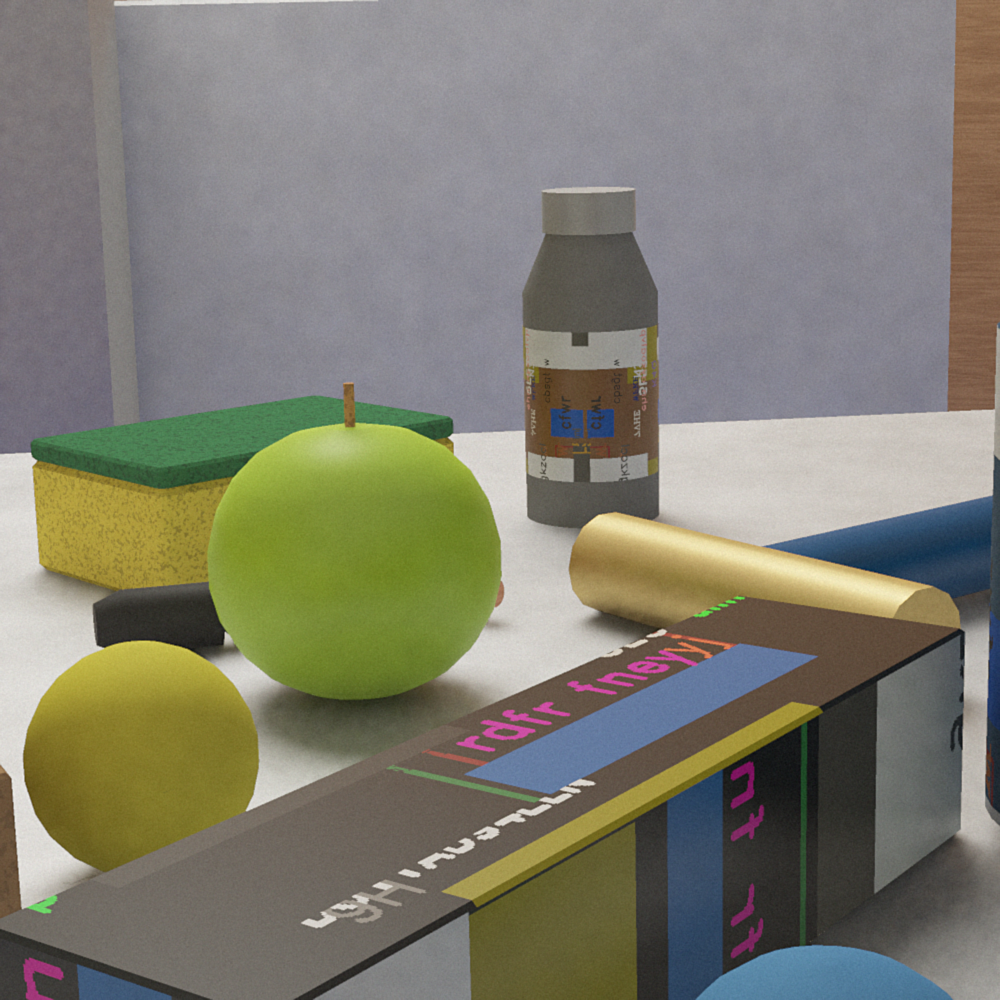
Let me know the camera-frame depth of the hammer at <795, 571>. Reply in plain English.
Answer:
From where the picture was taken, the hammer at <795, 571> is about 48.9 centimetres away.
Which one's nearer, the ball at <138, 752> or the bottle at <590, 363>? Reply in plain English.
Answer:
Measured from the camera, the closer of the ball at <138, 752> and the bottle at <590, 363> is the ball.
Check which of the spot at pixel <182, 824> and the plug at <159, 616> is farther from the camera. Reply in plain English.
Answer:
Of the spot at pixel <182, 824> and the plug at <159, 616>, the one sitting further away is the plug at <159, 616>.
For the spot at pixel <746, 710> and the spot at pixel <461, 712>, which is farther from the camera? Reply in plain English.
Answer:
From the camera's viewpoint, the farther of the spot at pixel <746, 710> and the spot at pixel <461, 712> is the spot at pixel <461, 712>.
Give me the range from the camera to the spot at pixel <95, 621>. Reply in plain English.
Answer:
From where the picture was taken, the spot at pixel <95, 621> is about 51.8 centimetres away.
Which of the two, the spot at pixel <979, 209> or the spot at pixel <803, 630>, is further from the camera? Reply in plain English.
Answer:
Of the spot at pixel <979, 209> and the spot at pixel <803, 630>, the one with the larger depth is the spot at pixel <979, 209>.
